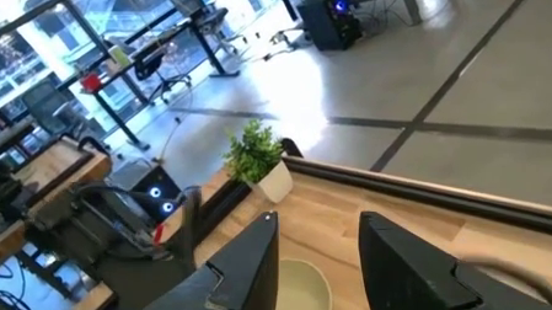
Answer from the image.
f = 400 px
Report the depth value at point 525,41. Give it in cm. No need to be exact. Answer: 233
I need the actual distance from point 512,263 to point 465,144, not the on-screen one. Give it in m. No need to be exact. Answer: 1.61
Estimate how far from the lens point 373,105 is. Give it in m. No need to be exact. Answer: 2.64
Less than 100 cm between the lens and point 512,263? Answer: yes
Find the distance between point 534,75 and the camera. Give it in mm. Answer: 2046
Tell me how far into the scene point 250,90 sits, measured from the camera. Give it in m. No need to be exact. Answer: 4.01
